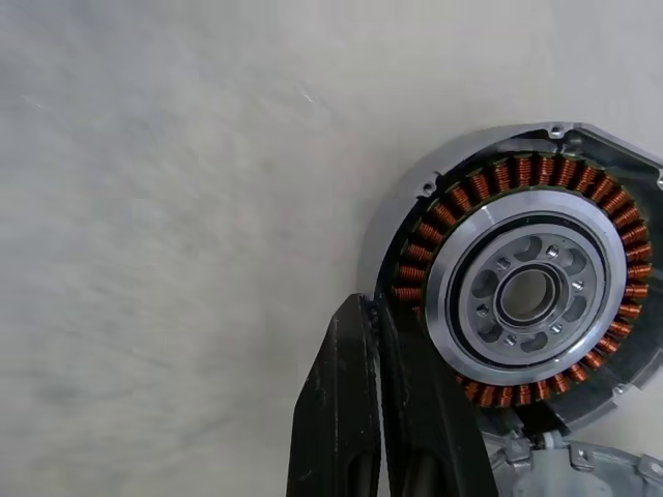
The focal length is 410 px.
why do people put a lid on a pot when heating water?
It traps heat and steam, so the water boils sooner.
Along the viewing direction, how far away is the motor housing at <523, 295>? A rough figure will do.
Its depth is about 0.11 metres.
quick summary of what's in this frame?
A black gripper is next to an opened motor with a ring of copper coils, lying on a pale, smooth surface.
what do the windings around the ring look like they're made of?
Copper wire
